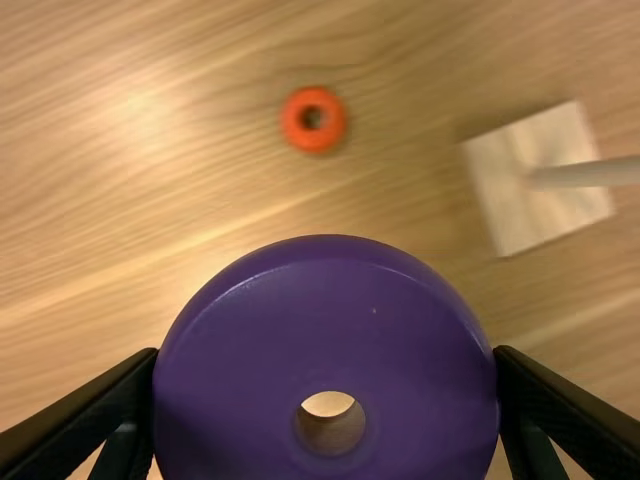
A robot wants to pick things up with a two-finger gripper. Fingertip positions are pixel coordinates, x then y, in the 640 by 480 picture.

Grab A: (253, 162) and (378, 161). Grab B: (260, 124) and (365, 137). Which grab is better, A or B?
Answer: B

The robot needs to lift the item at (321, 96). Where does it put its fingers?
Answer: [[269, 121], [358, 126]]

